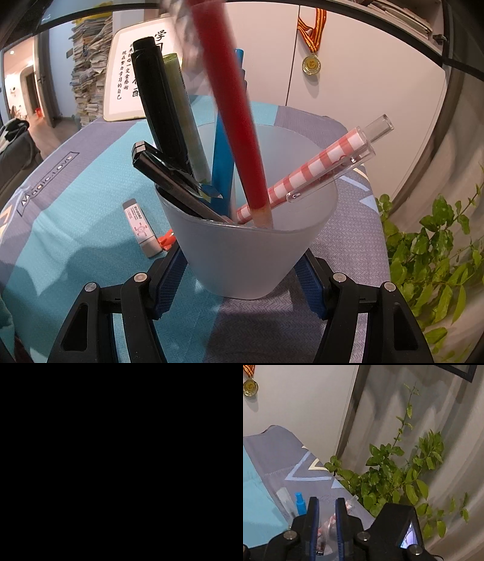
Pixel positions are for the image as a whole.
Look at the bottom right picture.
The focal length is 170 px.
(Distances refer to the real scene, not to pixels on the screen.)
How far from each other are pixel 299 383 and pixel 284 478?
0.426m

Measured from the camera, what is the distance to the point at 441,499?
69.7cm

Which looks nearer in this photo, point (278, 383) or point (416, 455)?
point (278, 383)

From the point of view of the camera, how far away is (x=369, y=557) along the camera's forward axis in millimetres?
66

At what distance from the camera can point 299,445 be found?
1.455 feet

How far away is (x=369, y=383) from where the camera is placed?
79.1 cm

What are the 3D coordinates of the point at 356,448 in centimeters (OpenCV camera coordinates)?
(-4.1, -8.5, 99.3)

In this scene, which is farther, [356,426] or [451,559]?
[356,426]

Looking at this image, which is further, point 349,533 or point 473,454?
point 473,454

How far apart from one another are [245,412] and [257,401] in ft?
0.204

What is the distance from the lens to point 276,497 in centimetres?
28.9

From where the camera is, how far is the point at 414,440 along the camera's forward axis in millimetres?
686

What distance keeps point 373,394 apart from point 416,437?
31.9 centimetres

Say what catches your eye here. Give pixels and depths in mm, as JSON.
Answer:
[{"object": "blue pen", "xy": [300, 502], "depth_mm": 158}]

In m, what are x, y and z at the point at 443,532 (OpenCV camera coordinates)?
(0.342, 0.276, 0.597)

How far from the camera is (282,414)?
23.77 inches

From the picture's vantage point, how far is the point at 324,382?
0.643 m

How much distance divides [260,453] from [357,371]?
593 millimetres
